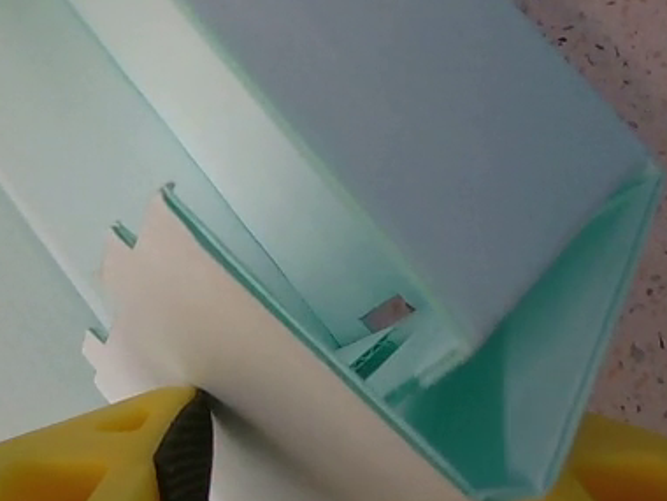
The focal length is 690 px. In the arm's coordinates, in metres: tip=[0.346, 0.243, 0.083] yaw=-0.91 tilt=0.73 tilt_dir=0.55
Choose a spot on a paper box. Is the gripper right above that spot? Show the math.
Paper box: at (253, 159)
Where the gripper would land: (334, 421)
Gap right in the image ~ -0.012 m
Gap up in the image ~ 0.051 m
Image right, in the arm's axes = (cos(yaw), sin(yaw)) = (cos(-0.91), sin(-0.91)) = (0.614, -0.790)
Image up, in the arm's axes = (-sin(yaw), cos(yaw)) = (0.790, 0.614)
Move = gap right * image right + gap up * image up = -0.012 * (0.614, -0.790) + 0.051 * (0.790, 0.614) = (0.033, 0.041) m
Goal = tip + move = (0.346, 0.243) + (0.033, 0.041) = (0.379, 0.284) m
Distance to move = sqrt(0.033**2 + 0.041**2) = 0.053 m
Lined up (within 0.02 m)? 0.053 >= 0.02, so no
